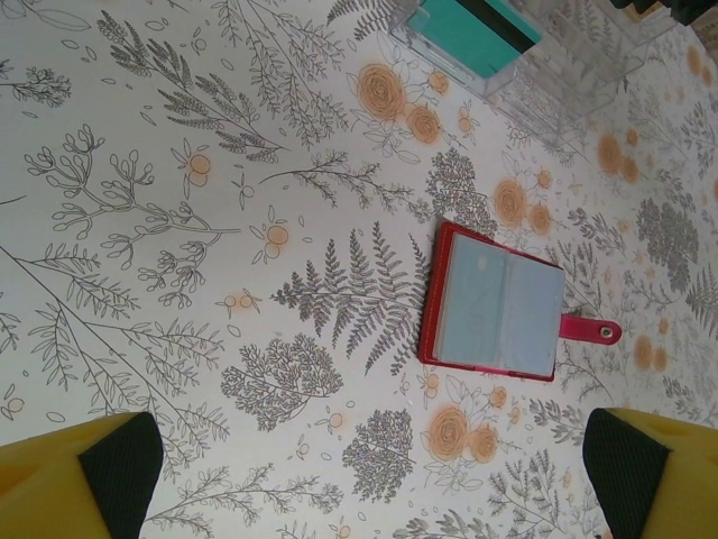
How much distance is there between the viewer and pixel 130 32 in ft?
0.730

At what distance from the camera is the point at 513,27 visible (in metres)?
0.302

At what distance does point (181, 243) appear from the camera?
232 mm

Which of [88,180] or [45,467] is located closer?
[45,467]

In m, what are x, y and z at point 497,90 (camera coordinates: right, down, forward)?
(0.112, -0.150, 0.362)

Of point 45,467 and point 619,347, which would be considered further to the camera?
point 619,347

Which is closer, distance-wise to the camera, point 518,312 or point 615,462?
point 615,462

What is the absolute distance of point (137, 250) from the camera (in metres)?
0.221

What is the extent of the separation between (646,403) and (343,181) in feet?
1.424

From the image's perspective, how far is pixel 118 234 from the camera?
0.710ft

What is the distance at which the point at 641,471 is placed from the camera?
0.247 ft

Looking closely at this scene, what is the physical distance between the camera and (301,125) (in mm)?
271

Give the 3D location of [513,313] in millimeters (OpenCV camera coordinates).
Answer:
(122, 35, 355)

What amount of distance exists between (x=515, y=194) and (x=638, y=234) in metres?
0.209

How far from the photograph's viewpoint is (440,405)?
0.323m

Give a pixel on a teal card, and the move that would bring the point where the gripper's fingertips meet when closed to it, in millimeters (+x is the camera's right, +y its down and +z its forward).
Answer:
(466,27), offset (71, -206, 214)

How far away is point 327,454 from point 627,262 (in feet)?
1.274

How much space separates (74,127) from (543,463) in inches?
16.55
